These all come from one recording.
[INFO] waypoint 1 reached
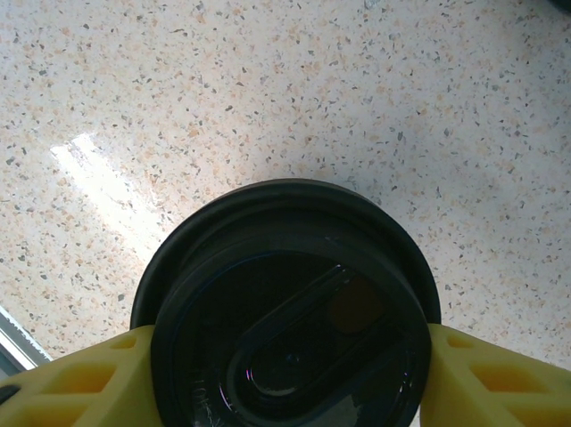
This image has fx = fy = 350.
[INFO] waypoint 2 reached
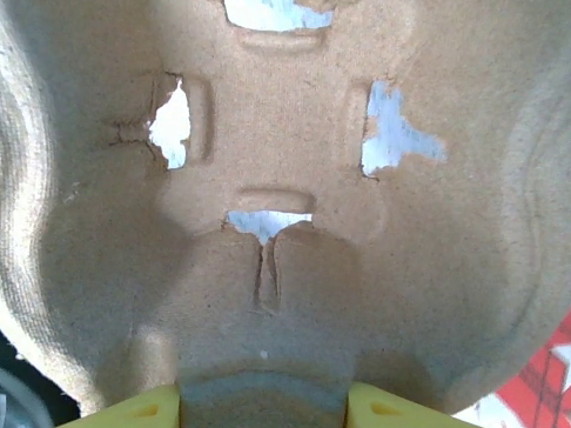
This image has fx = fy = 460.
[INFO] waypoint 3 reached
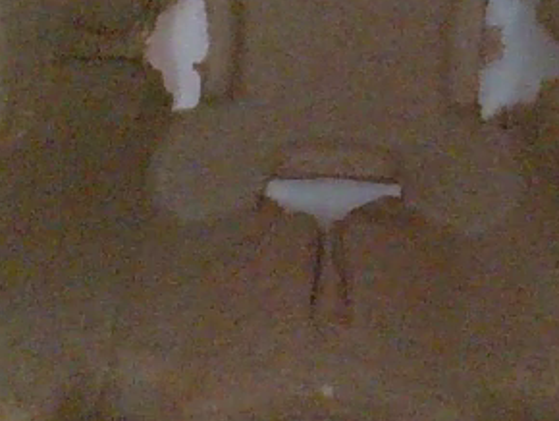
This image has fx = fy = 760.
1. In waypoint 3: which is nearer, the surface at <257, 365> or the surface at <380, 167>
surface at <257, 365>
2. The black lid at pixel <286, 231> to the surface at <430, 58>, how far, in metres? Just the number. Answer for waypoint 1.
0.162
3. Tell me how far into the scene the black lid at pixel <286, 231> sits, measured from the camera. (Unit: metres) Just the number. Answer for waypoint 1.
0.079
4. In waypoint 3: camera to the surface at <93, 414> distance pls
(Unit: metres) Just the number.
0.087
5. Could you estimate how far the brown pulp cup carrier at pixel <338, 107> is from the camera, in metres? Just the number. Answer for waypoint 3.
0.112
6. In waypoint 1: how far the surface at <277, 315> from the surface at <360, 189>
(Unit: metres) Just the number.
0.133
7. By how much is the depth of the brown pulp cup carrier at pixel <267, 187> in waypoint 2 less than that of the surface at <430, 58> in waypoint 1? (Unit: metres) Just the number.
0.077
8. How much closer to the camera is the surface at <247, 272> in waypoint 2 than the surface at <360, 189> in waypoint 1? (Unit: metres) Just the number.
0.105
